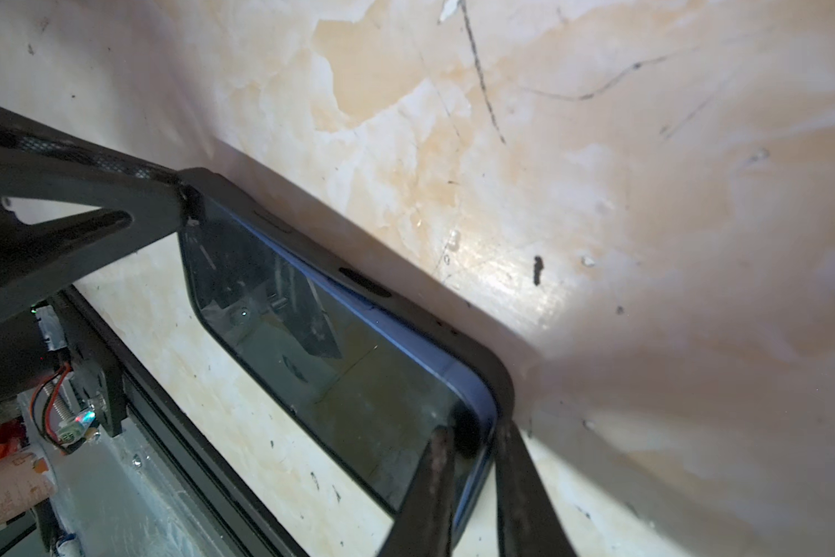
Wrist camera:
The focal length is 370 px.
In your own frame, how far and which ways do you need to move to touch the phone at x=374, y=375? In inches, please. 1.1 inches to the left, 0.1 inches up, 0.8 inches forward.
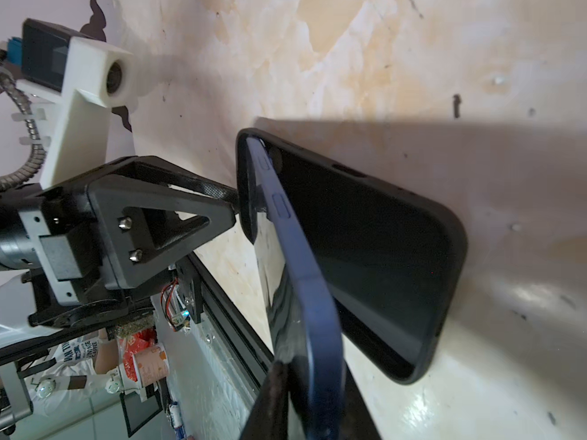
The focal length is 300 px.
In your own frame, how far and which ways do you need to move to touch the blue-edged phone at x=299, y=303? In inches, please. 0.0 inches to the left, 1.5 inches up, 0.5 inches back.
